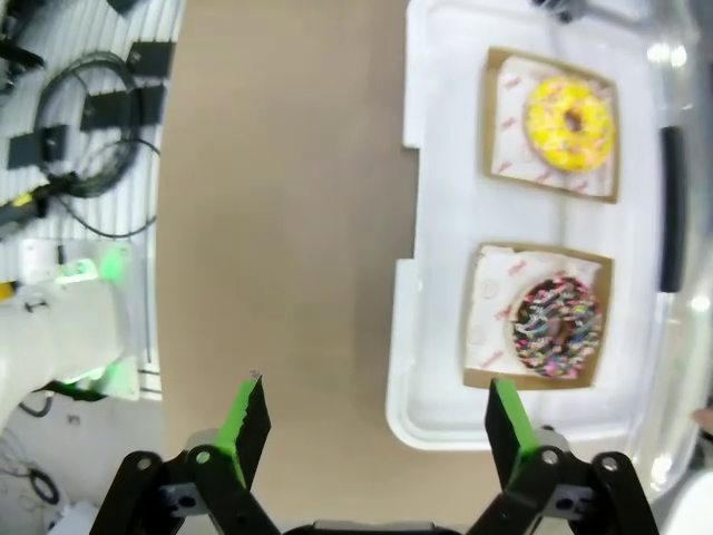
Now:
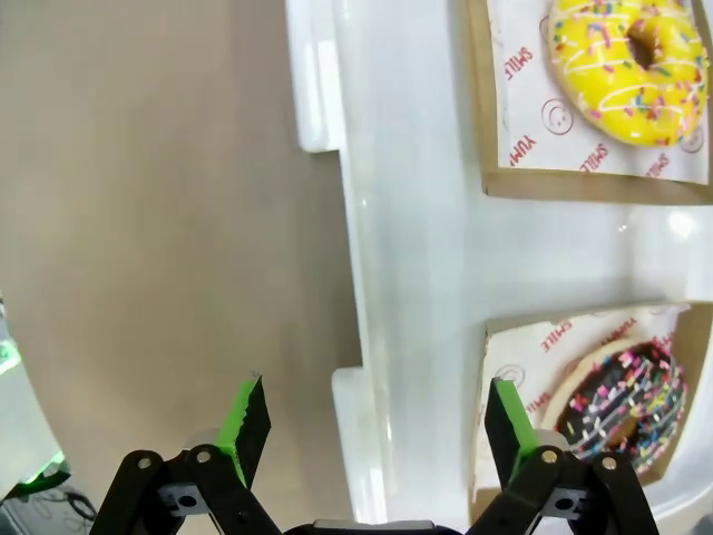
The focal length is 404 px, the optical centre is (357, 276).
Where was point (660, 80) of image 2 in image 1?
[578, 136]
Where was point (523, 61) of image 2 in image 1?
[510, 124]
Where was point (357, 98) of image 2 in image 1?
[430, 128]
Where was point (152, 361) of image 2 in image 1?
[277, 251]
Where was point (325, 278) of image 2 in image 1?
[398, 214]
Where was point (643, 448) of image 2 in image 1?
[572, 343]
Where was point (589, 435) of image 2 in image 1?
[536, 318]
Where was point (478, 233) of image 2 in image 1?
[479, 203]
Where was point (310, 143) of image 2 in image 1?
[408, 140]
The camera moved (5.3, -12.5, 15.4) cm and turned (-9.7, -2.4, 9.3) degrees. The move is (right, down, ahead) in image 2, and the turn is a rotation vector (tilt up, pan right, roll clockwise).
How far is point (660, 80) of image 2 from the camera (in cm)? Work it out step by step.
Same point in image 1: (578, 136)
Lens distortion: too large to triangulate
Estimated depth ≈ 13.2 cm
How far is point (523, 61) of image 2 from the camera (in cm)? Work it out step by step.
Same point in image 1: (510, 124)
Lens distortion: too large to triangulate
Estimated depth ≈ 16.1 cm
